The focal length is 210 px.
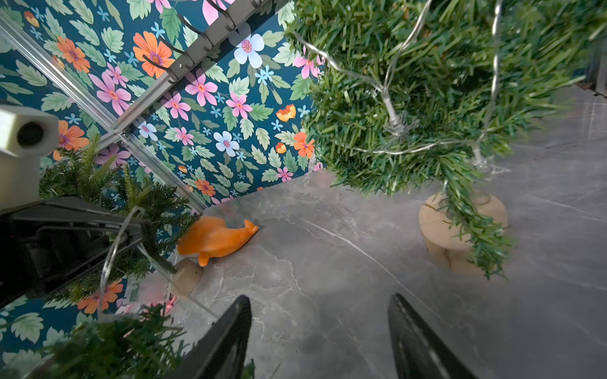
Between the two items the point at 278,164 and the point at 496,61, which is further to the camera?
the point at 278,164

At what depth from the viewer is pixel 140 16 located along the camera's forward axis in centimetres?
50.7

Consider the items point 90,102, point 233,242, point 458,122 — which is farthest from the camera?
point 90,102

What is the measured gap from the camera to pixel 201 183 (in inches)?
34.22

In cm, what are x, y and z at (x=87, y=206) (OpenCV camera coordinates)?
(-19.3, 1.8, 18.1)

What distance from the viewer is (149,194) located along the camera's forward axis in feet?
1.50

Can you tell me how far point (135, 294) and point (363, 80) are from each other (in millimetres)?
552

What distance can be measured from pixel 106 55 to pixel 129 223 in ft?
2.30

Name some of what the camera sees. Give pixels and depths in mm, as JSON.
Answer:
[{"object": "orange toy animal", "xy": [215, 239], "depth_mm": 539}]

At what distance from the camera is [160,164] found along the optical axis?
83.3 centimetres

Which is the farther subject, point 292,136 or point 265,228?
point 292,136

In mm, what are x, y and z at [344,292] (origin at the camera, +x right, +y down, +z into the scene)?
(49, 154, 326)

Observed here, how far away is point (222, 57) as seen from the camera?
526 millimetres

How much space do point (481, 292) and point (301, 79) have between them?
49.9 centimetres

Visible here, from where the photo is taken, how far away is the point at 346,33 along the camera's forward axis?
0.433 ft

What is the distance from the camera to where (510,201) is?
0.29 metres

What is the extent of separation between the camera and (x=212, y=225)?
569 mm

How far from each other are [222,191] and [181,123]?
28.3 centimetres
